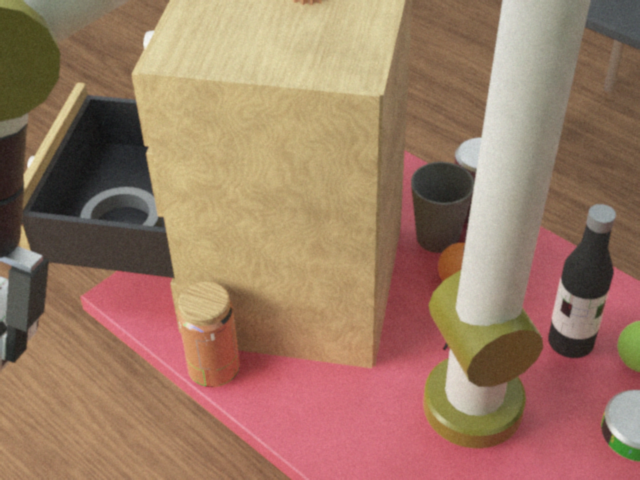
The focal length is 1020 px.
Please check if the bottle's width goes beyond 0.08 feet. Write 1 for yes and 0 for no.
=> 1
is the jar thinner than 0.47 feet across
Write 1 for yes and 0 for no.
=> 1
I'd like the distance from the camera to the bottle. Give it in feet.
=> 4.0 feet
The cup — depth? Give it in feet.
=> 4.6 feet
